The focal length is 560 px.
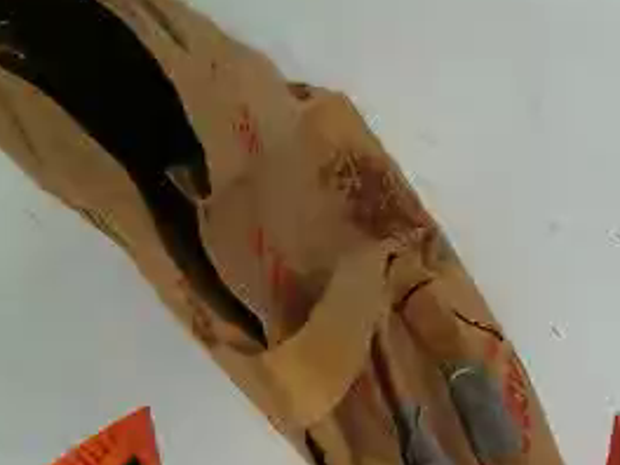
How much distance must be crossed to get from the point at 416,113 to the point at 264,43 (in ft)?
0.391

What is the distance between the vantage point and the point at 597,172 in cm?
43.7

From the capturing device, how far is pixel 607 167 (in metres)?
0.437

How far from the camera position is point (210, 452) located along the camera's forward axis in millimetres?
452

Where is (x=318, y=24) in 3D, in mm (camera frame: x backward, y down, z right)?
(-423, -144, 8)

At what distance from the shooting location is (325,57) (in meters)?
0.426

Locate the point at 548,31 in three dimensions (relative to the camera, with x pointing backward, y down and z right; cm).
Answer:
(-42.6, -15.0, 18.0)

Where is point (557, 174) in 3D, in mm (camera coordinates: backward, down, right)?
(-437, -45, 197)

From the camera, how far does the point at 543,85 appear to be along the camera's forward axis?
16.93 inches

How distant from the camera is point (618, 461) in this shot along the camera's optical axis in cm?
16.0

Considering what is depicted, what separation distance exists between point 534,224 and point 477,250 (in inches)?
2.00

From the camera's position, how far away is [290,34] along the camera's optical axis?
1.390 feet

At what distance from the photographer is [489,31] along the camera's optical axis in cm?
42.6

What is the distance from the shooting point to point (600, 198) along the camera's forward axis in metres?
0.440
